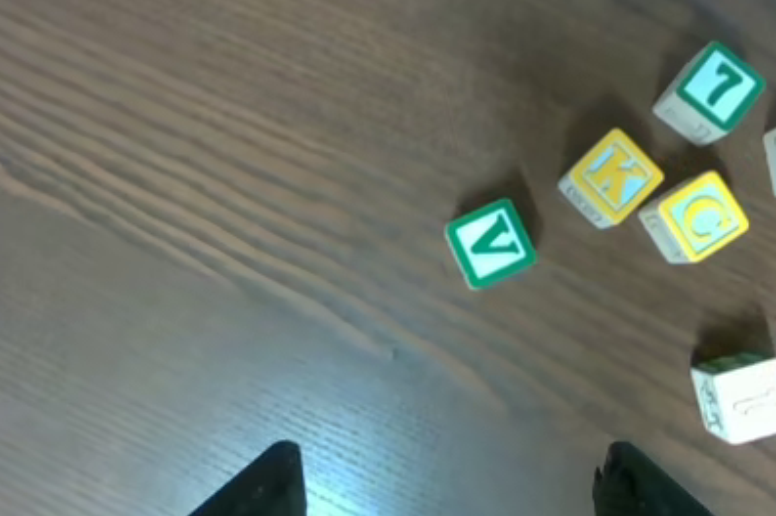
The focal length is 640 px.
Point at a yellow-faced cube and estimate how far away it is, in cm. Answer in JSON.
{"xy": [612, 176], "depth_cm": 26.8}
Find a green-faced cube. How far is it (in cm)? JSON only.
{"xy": [491, 247], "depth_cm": 26.7}
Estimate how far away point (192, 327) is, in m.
0.295
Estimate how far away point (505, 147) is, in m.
0.299
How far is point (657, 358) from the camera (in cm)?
29.6
